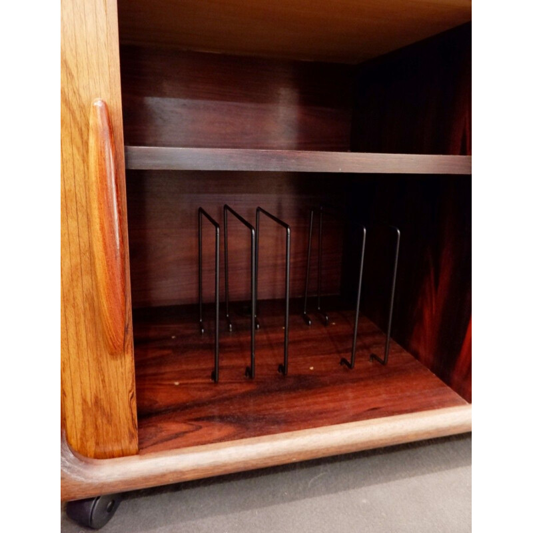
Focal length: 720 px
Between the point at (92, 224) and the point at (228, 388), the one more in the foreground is the point at (92, 224).
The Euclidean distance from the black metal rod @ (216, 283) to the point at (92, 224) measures 24.8 centimeters.
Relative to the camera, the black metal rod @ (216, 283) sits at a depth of 104.2 centimeters.
